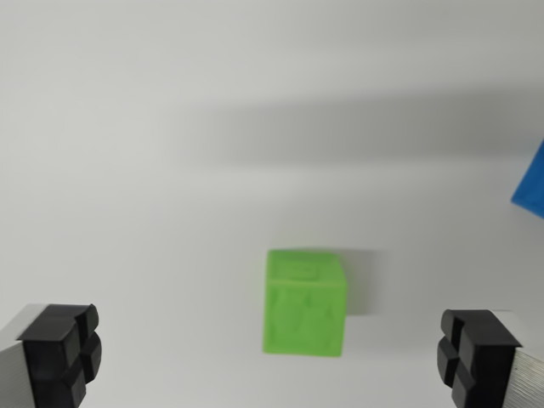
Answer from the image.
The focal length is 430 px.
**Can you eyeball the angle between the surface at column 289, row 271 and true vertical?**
1 deg

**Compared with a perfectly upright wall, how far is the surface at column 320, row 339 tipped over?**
89 deg

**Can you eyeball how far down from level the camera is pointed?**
75 deg

